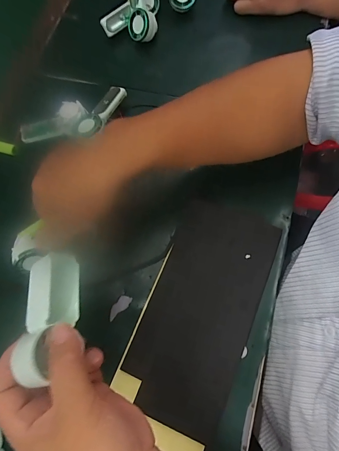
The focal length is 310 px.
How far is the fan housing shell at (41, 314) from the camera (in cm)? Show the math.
Edges: (61, 252), (30, 388)
Actual span ≈ 10.3 cm
Span in pixels = sqrt((61 - 30)^2 + (388 - 252)^2) = 139 px
Depth = focal length * actual span / span in pixels = 310 * 10.3 / 139 = 23.0 cm
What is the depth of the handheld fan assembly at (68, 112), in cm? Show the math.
Edges: (20, 129), (126, 95)
Actual span ≈ 14.3 cm
Span in pixels = sqrt((126 - 20)^2 + (129 - 95)^2) = 111 px
Depth = focal length * actual span / span in pixels = 310 * 14.3 / 111 = 39.9 cm
